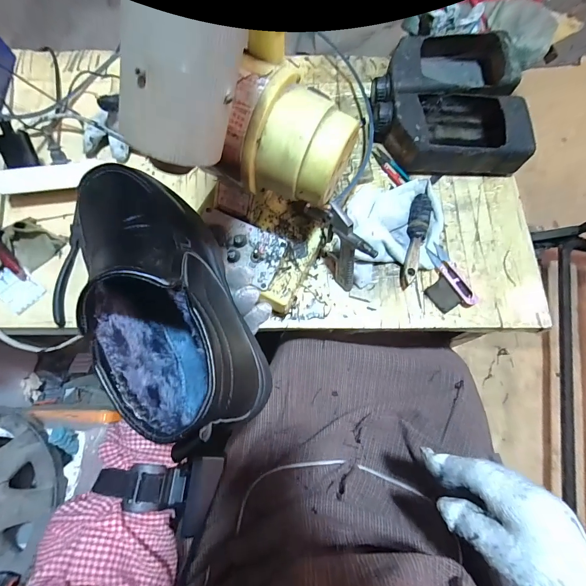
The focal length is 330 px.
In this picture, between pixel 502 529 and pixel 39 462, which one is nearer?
pixel 502 529

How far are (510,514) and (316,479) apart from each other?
0.735 ft

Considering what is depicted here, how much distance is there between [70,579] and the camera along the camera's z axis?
0.244 meters

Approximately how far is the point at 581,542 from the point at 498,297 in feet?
0.959

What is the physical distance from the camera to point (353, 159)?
1.759 ft

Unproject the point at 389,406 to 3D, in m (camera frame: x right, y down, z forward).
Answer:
(0.137, 0.162, 0.471)

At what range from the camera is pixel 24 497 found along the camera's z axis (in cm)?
49.7

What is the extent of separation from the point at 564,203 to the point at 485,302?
39.42 inches

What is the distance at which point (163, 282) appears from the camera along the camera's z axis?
210 mm

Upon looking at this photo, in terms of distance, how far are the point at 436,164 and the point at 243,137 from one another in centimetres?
33.5

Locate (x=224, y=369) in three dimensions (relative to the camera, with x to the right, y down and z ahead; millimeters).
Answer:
(-46, 52, 226)

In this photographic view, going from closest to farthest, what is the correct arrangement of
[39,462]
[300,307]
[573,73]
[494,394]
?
1. [300,307]
2. [39,462]
3. [494,394]
4. [573,73]

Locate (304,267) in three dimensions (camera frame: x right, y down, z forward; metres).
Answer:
(0.015, -0.033, 0.421)

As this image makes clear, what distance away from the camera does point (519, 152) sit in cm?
47.4

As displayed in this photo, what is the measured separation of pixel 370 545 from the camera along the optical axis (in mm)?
333

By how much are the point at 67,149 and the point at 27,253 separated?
0.171 meters

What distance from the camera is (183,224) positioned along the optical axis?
1.007 ft

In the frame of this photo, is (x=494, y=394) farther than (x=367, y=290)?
Yes

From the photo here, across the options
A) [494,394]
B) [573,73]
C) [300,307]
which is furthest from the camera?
[573,73]

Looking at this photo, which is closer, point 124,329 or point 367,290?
point 124,329

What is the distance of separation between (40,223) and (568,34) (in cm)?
126.8

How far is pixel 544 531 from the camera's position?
10.02 inches

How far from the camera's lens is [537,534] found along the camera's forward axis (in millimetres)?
253
